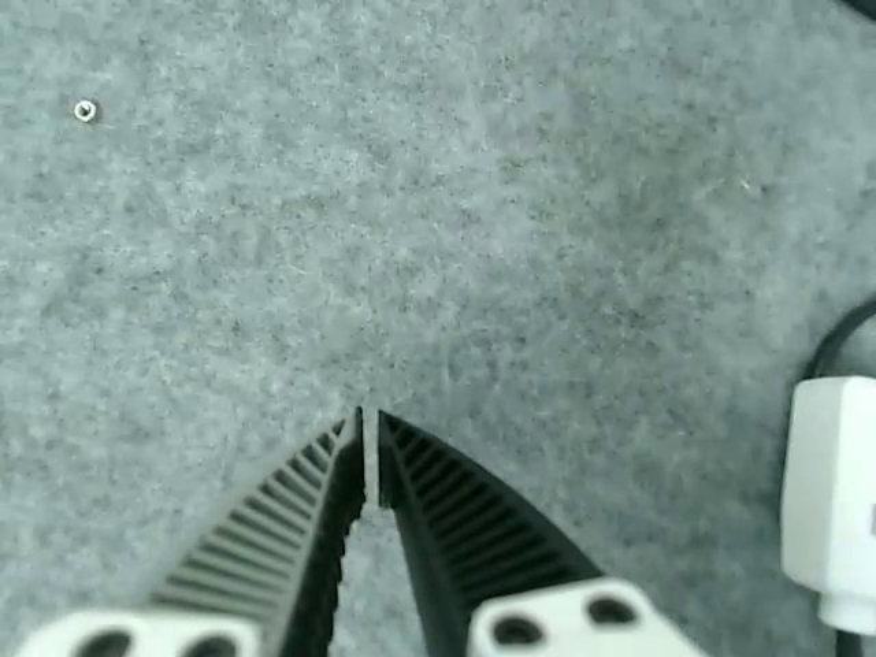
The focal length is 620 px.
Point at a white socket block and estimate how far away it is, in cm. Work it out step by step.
Pixel: (828, 496)
Edge pixels: (828, 378), (828, 624)
Size in the image = 624 - 378 = 246 px
Physical size ≈ 5.7 cm
Distance = focal length · physical size / size in the image = 620 · 5.7 / 246 = 14.4 cm
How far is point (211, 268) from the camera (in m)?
0.162
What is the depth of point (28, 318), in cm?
15.8
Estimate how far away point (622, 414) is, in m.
0.163
